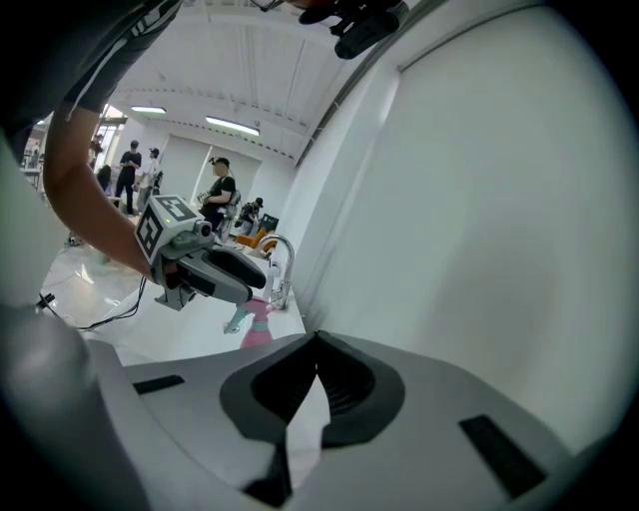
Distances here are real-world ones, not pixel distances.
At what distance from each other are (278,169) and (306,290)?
157.01 inches

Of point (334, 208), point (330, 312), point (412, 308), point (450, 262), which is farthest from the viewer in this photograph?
point (334, 208)

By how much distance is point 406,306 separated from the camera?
341 millimetres

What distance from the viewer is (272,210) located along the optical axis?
3.854 metres

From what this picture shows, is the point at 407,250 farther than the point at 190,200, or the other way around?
the point at 190,200

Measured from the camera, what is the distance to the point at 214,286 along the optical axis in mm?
166

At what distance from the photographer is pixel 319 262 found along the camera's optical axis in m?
0.818

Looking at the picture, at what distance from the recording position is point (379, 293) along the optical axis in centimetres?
44.0

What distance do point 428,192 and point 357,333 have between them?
49.4cm

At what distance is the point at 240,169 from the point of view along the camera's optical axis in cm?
346.7

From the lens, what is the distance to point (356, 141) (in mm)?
671

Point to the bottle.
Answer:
(255, 326)

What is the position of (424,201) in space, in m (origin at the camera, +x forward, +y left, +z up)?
(0.363, -0.299, 0.158)

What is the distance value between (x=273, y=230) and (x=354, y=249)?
10.358ft

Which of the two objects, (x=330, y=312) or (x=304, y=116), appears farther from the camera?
(x=304, y=116)

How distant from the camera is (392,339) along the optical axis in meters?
0.345

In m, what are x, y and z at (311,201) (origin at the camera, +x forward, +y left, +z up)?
(0.848, 0.049, 0.324)

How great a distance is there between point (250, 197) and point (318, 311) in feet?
12.803
